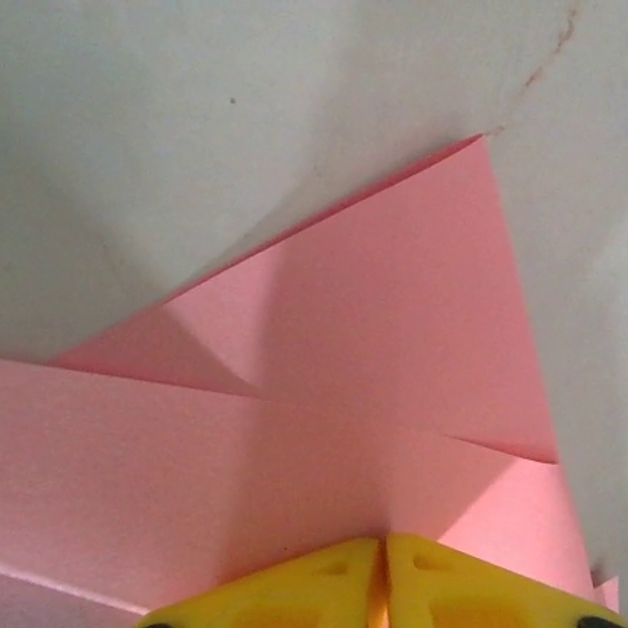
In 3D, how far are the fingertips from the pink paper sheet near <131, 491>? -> About 4.2 centimetres straight-line.
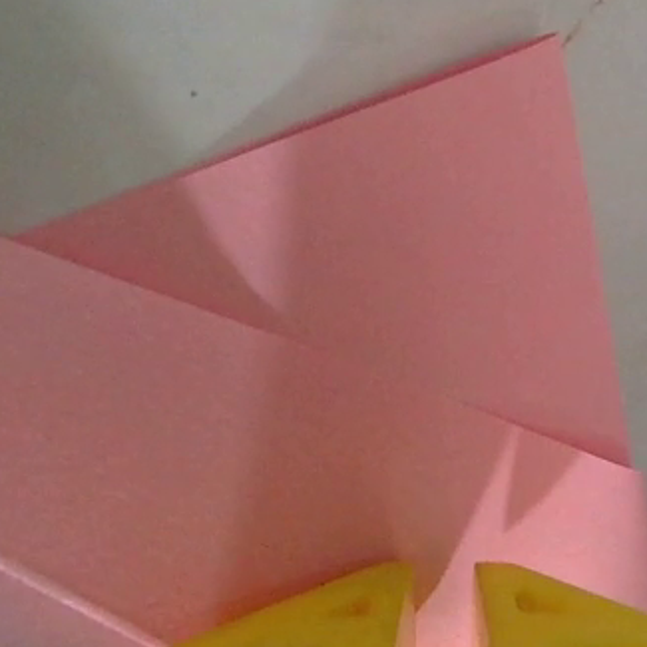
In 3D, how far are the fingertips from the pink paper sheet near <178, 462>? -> About 3.7 centimetres straight-line.
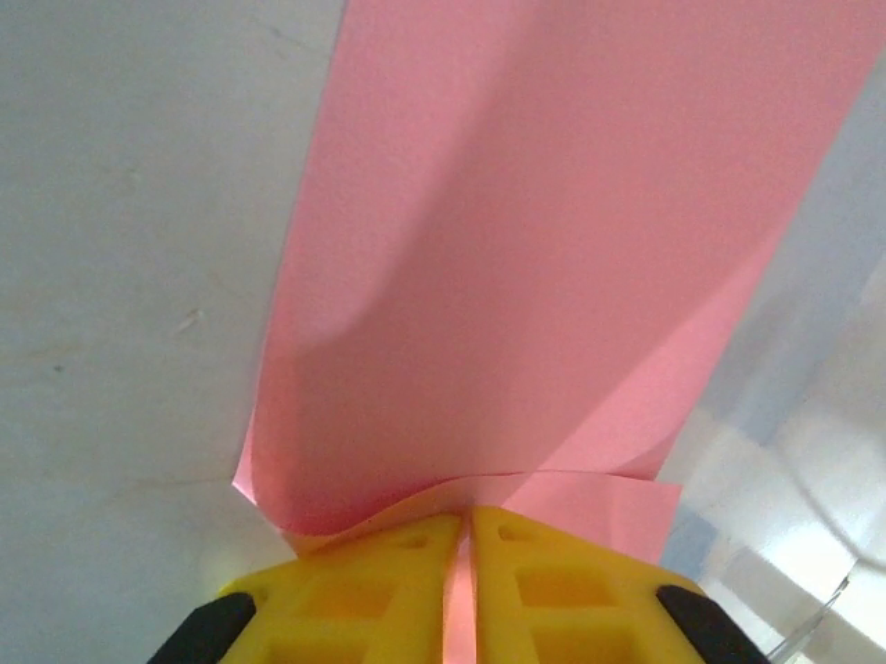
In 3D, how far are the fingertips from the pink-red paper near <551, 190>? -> About 5.9 centimetres straight-line.
